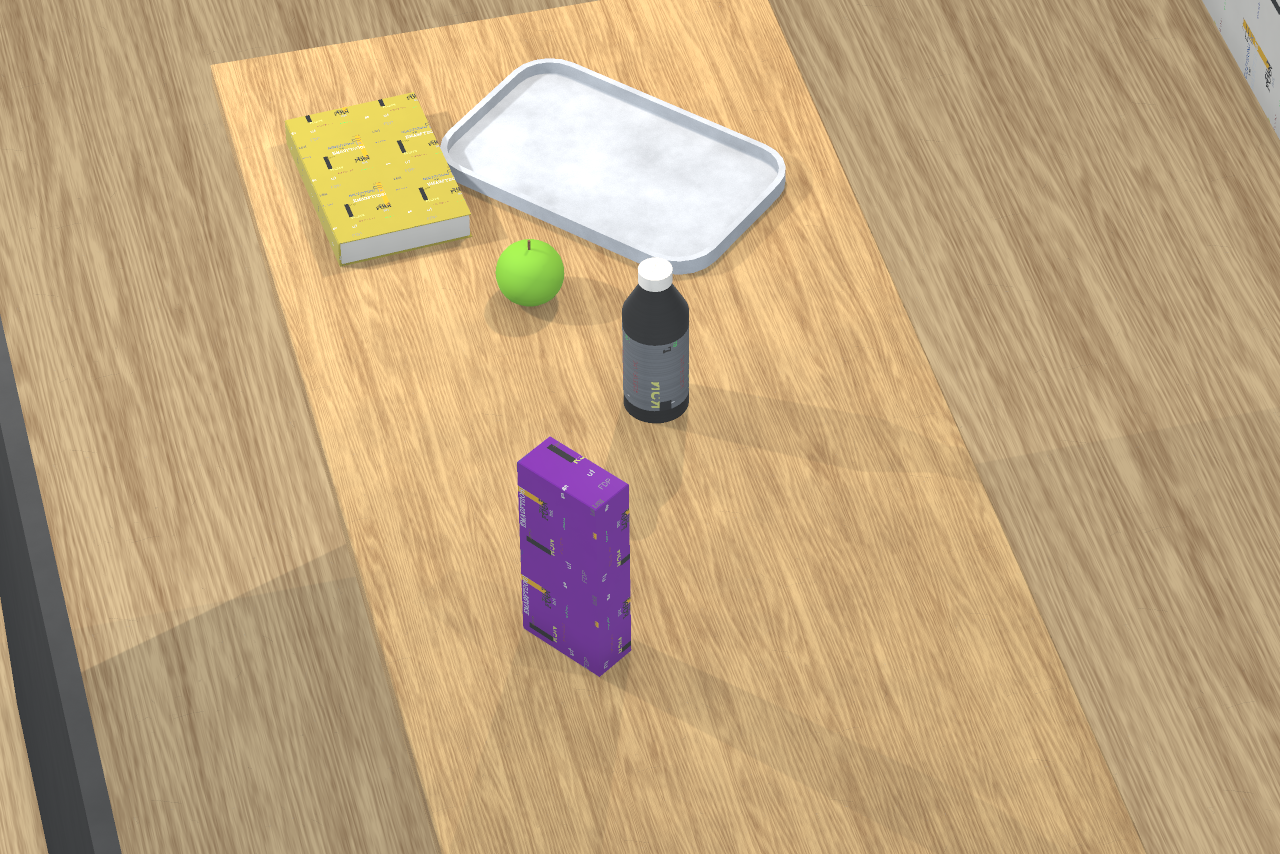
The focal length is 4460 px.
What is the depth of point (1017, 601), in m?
3.766
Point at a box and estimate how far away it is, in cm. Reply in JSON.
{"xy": [575, 555], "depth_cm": 362.8}
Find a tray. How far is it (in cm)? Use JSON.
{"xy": [614, 165], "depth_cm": 417.2}
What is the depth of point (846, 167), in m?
5.465
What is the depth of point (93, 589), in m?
4.958
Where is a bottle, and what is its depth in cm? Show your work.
Position in the image: (655, 346)
Edges: (622, 340), (688, 340)
Apparent size = 688 - 622 = 66 px
Real size: about 5.7 cm
Depth = focal length * real size / apparent size = 4460 * 5.7 / 66 = 385.2 cm
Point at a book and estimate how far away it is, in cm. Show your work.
Position in the image: (377, 179)
Edges: (309, 194), (447, 163)
Apparent size = sqrt((447 - 309)^2 + (194 - 163)^2) = 141 px
Real size: about 13.2 cm
Depth = focal length * real size / apparent size = 4460 * 13.2 / 141 = 417.5 cm
